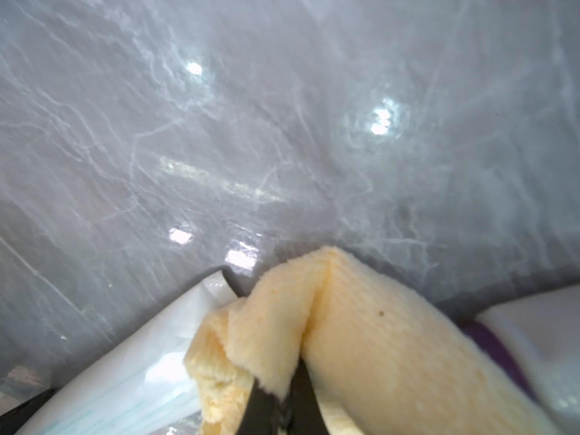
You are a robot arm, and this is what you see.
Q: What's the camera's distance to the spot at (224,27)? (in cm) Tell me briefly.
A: The distance between the lens and the spot at (224,27) is 6.9 centimeters.
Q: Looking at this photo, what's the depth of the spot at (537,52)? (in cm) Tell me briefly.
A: Looking through the camera, the spot at (537,52) is about 6.1 centimeters away.
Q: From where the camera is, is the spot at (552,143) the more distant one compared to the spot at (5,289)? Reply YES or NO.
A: NO
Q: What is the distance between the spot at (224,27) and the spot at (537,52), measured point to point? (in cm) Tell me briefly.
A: The straight-line distance between the spot at (224,27) and the spot at (537,52) is 8.0 centimeters.
